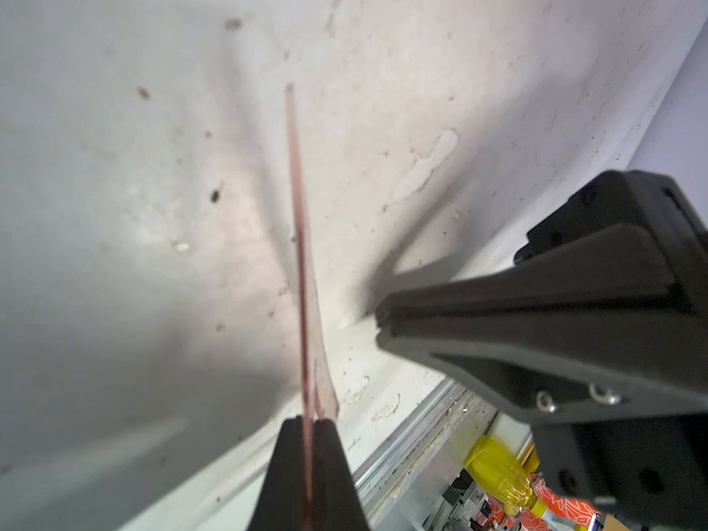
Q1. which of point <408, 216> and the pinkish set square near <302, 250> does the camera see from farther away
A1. point <408, 216>

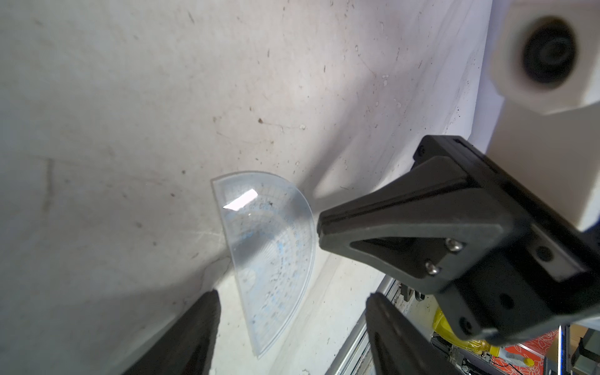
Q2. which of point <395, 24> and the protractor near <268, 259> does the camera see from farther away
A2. point <395, 24>

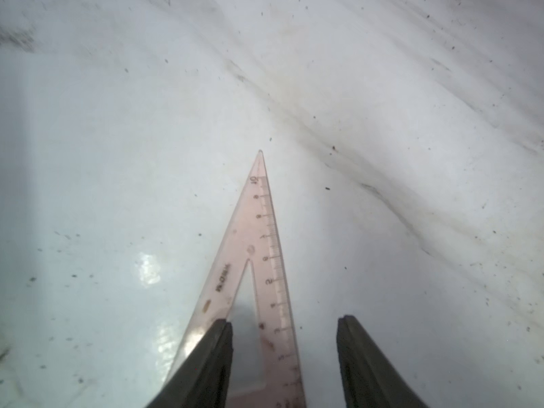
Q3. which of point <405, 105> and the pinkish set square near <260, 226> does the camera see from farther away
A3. point <405, 105>

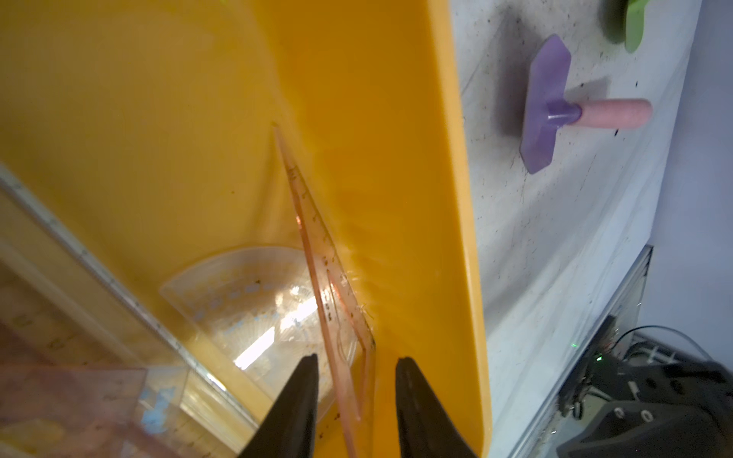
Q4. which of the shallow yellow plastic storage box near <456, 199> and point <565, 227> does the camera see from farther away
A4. point <565, 227>

